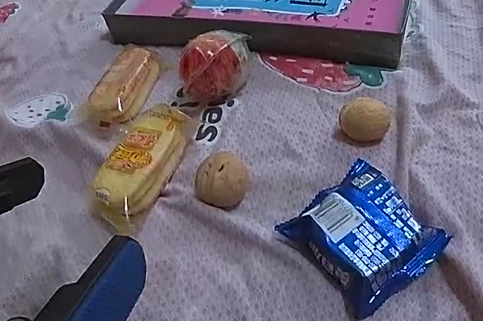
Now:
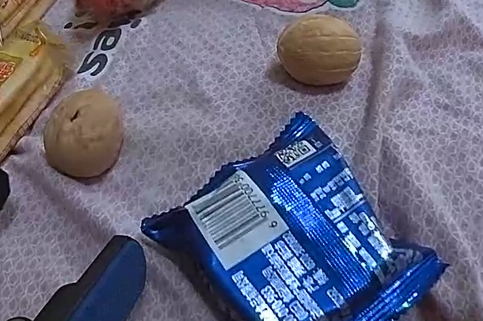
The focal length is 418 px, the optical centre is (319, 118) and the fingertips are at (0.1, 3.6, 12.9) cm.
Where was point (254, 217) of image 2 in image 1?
[346, 215]
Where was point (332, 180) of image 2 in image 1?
[385, 193]
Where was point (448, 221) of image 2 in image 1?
[450, 213]
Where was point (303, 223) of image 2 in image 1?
[372, 216]
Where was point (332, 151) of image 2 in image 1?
[382, 178]
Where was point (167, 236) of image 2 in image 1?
[294, 232]
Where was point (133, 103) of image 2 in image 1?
[247, 159]
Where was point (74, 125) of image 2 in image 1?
[222, 174]
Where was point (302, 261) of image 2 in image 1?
[374, 235]
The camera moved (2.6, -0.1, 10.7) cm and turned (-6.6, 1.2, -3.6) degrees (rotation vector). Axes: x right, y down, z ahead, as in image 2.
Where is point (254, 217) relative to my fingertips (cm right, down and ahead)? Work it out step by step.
Same point in image 1: (346, 215)
Lens distortion: small
With the camera's turn undone = (346, 215) rotated by (6.6, -1.2, 3.6) degrees = (332, 167)
Disparity in x = 332 - 254 = 78 px
Pixels from centre = 332 - 319 = 13 px
Depth = (focal length * move right - pixels from centre * move ahead) / disparity = (418 * 2.6 - 13 * 10.7) / 78 = (1086.8 - 139.1) / 78 = 947.7 / 78 = 12.2 cm
Right of the camera ≈ -2.0 cm
Down from the camera ≈ 3.0 cm
Offset = (right, down, depth) - fingertips = (-2.0, 3.0, 12.2) - (0.1, 3.6, 12.9) = (-2.1, -0.6, -0.7) cm
Between the fingers? maybe
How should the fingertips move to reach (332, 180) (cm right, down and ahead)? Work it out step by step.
Same point in image 1: (385, 193)
Lens distortion: small
With the camera's turn undone = (385, 193) rotated by (6.6, -1.2, 3.6) degrees = (372, 148)
Disparity in x = 372 - 332 = 40 px
Pixels from centre = 372 - 319 = 53 px
Depth = (focal length * move right - pixels from centre * move ahead) / disparity = (418 * 2.6 - 53 * 10.7) / 40 = (1086.8 - 567.1) / 40 = 519.7 / 40 = 13.0 cm
Right of the camera = (x - centre x) * depth / focal length = (332 - 319) * 13.0 / 418 = 0.4 cm
Down from the camera = (y - centre y) * depth / focal length = (180 - 118) * 13.0 / 418 = 1.9 cm
Offset = (right, down, depth) - fingertips = (0.4, 1.9, 13.0) - (0.1, 3.6, 12.9) = (0.3, -1.7, 0.1) cm
Between the fingers? maybe
